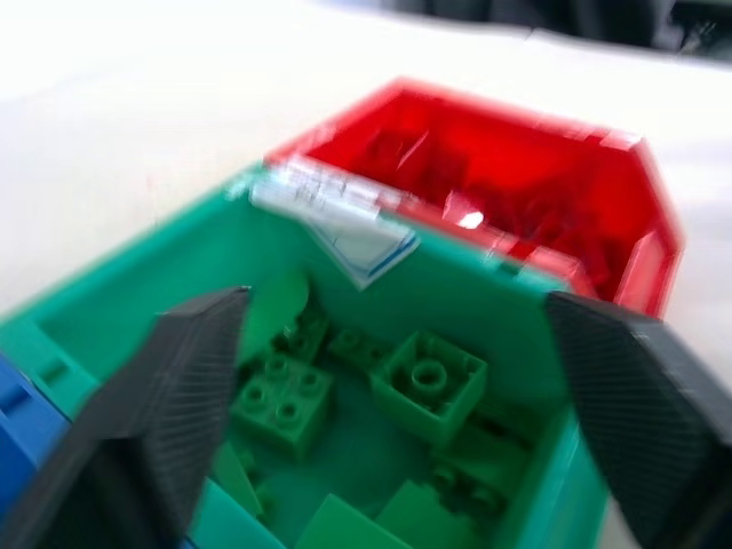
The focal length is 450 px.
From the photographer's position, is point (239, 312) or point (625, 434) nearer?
point (625, 434)

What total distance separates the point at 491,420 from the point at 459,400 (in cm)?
2.3

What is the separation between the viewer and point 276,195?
0.191 metres

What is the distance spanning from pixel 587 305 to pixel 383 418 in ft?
0.398

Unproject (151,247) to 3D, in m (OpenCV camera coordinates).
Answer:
(-0.079, -0.011, 0.167)

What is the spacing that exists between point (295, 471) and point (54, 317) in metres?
0.100

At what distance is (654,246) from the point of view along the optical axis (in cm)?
22.0

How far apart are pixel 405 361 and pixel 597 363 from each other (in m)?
0.103

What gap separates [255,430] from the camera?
0.178 metres

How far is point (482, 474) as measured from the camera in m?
0.160

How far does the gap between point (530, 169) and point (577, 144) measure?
0.028 metres

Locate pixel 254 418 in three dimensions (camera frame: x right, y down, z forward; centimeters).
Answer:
(-4.3, 5.5, 17.6)

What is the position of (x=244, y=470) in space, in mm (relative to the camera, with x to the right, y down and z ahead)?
(-44, 72, 165)

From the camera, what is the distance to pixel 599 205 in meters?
0.239

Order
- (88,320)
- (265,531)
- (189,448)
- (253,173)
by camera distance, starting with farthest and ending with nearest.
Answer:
1. (253,173)
2. (88,320)
3. (265,531)
4. (189,448)

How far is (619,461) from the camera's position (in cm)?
7.4

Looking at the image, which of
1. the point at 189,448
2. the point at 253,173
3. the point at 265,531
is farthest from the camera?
the point at 253,173

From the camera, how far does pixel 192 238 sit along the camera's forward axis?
17.7 cm

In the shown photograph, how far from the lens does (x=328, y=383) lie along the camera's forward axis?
0.621ft

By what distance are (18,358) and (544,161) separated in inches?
9.78

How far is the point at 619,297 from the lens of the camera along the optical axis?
186mm

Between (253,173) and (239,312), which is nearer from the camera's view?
(239,312)

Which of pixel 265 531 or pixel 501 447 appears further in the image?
pixel 501 447
